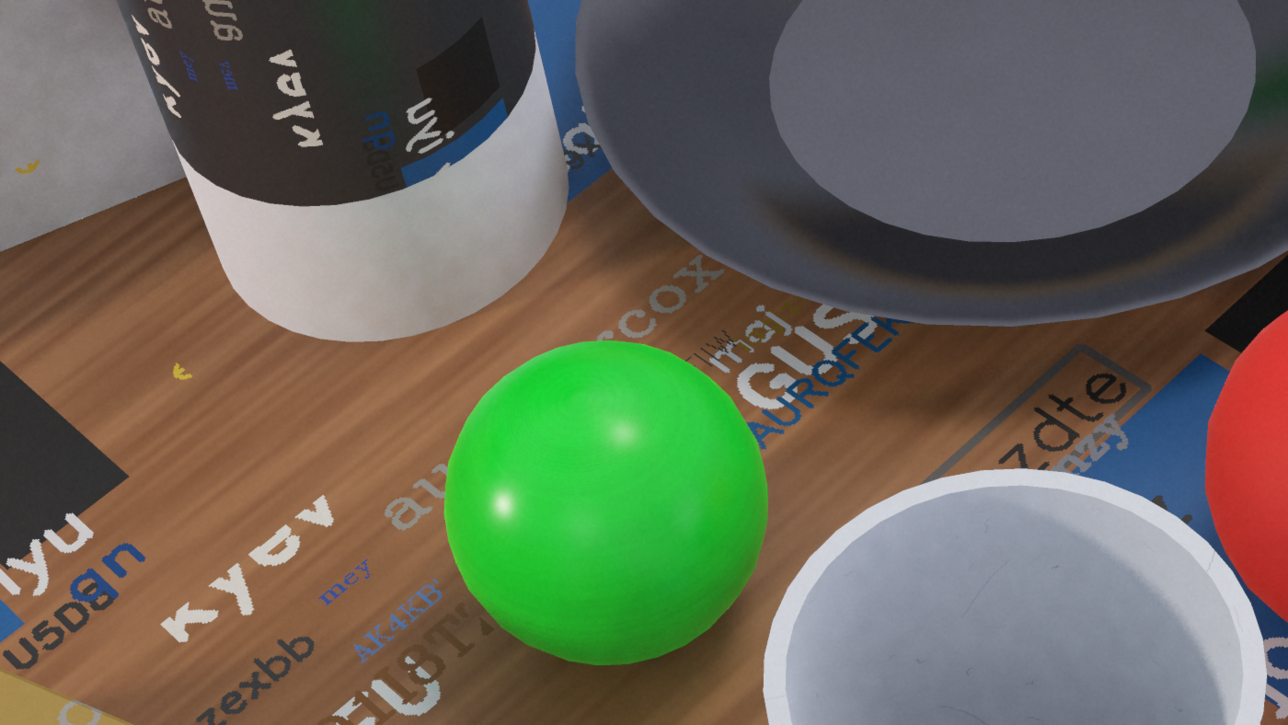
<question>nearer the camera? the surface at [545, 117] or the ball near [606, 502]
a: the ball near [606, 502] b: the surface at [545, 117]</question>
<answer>a</answer>
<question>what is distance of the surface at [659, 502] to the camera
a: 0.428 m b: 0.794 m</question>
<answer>a</answer>
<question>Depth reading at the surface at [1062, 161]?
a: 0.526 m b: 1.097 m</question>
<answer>a</answer>
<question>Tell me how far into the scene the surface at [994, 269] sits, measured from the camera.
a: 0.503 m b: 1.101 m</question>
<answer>a</answer>
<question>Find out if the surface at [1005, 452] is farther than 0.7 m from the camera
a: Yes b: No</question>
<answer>b</answer>
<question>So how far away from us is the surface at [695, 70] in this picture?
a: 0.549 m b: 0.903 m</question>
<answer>a</answer>
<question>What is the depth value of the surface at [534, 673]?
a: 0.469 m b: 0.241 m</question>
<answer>a</answer>
